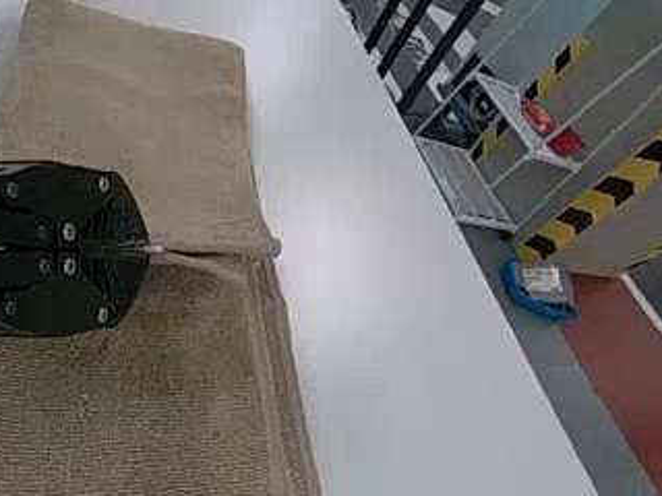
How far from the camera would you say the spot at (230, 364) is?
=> The z-distance from the camera to the spot at (230, 364) is 0.250 meters.
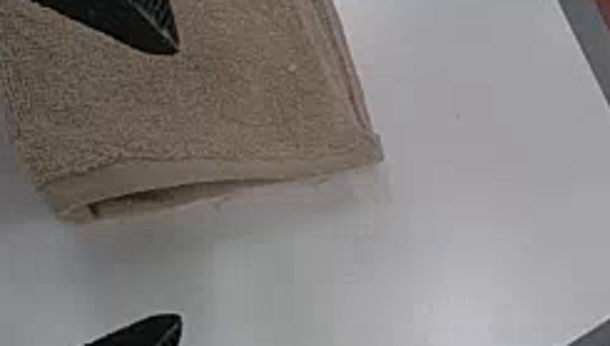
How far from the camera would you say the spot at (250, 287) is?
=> The z-distance from the camera to the spot at (250, 287) is 0.257 meters.
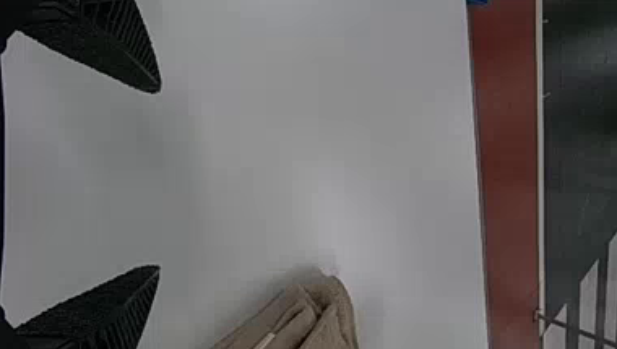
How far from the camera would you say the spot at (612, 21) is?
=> The z-distance from the camera to the spot at (612, 21) is 3.395 meters.
